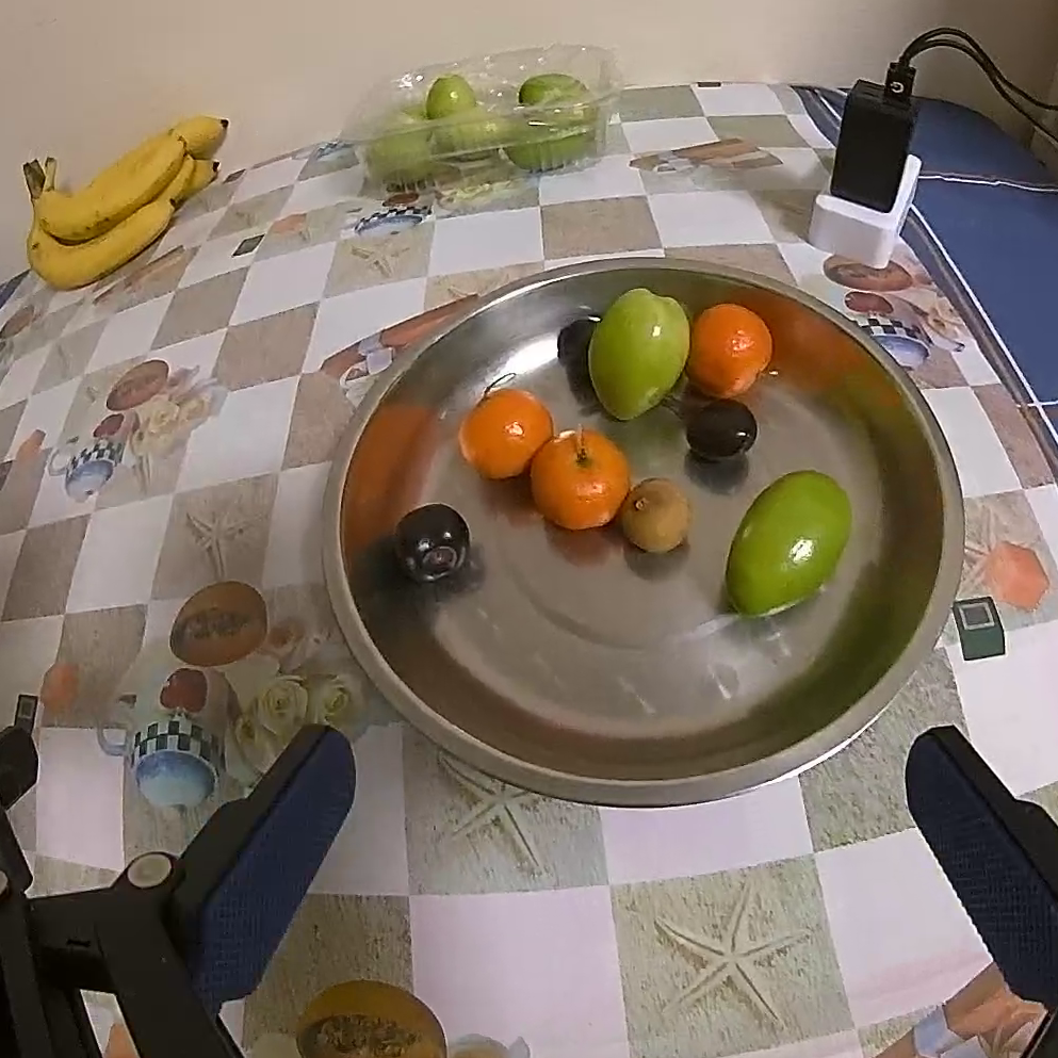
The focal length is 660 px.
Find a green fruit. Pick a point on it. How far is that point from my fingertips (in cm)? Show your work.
Where the fingertips would meet: at (631, 724), depth ≈ 12.9 cm
Green fruit: at (791, 535), depth ≈ 21.3 cm
Forward = object depth − fingertip depth = 21.3 − 12.9 = 8.4 cm
Right of the fingertips ≈ 5.4 cm
Down from the fingertips ≈ -3.9 cm
Distance = √(forward² + right² + down²) = √(8.4² + 5.4² + (-3.9)²) = 10.7 cm
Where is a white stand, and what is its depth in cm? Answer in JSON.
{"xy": [856, 231], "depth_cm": 32.3}
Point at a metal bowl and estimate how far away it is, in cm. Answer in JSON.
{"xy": [572, 665], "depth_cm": 22.9}
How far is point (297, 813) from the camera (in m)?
0.083
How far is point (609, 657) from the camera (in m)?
0.229
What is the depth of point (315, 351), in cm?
31.7
